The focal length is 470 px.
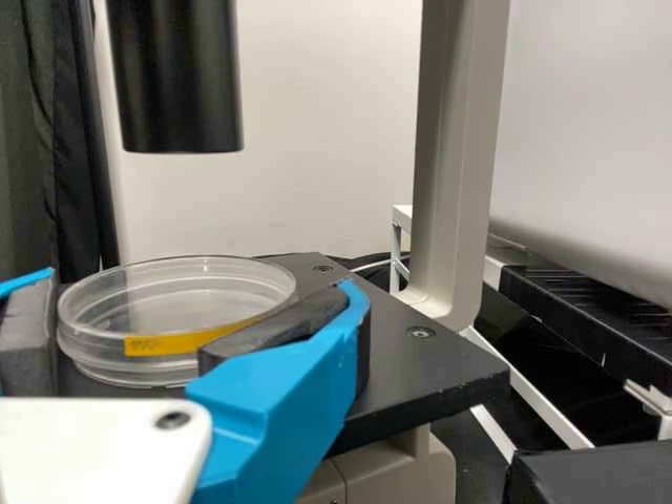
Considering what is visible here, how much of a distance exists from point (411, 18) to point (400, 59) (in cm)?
8.7

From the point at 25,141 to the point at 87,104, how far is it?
0.399ft

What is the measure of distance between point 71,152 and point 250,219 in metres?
0.364

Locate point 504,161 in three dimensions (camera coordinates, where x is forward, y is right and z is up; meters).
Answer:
(0.424, 0.154, 0.078)

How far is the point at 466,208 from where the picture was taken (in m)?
0.253

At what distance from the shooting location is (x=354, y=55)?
1.023 metres

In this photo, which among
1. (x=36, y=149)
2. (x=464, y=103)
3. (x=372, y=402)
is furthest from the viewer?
(x=36, y=149)

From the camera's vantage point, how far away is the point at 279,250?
1.095 metres

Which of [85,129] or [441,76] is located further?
[85,129]

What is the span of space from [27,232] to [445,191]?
0.835 m

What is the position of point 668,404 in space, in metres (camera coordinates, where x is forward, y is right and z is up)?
(0.227, 0.162, -0.075)

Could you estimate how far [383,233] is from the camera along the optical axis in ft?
3.820

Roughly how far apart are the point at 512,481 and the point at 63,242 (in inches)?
36.64

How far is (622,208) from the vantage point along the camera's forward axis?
0.984ft

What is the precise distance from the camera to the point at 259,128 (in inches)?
39.54

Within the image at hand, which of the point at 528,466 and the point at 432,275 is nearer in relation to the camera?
the point at 528,466

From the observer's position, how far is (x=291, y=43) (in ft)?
3.207

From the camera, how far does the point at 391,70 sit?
1058 mm

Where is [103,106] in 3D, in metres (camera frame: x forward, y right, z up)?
(0.899, -0.432, 0.268)

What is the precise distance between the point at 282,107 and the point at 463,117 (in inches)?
32.33

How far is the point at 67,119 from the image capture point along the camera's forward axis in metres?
0.858

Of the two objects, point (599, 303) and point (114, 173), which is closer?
point (599, 303)

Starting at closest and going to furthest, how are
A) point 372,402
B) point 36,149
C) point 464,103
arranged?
point 372,402 < point 464,103 < point 36,149
